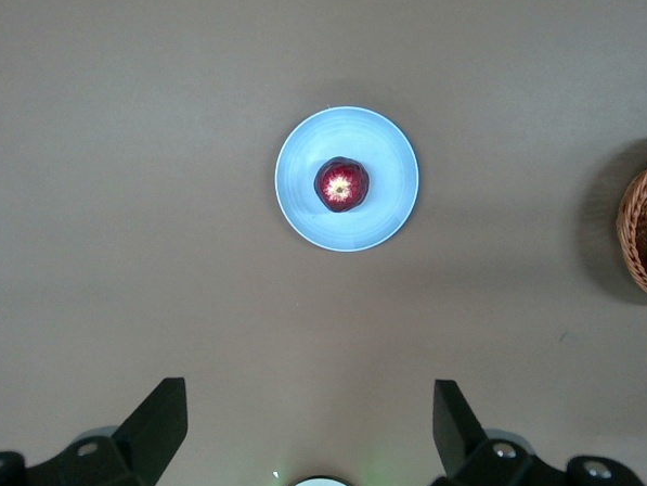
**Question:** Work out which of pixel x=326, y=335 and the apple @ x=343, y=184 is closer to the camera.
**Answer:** the apple @ x=343, y=184

